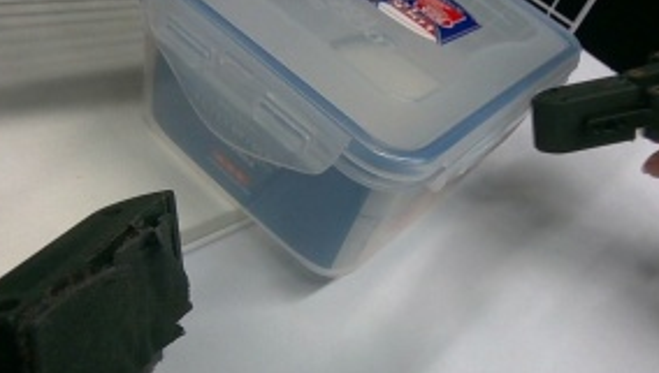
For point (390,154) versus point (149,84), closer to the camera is point (390,154).
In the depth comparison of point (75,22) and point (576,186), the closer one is point (75,22).
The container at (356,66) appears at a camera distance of 6.5 inches.
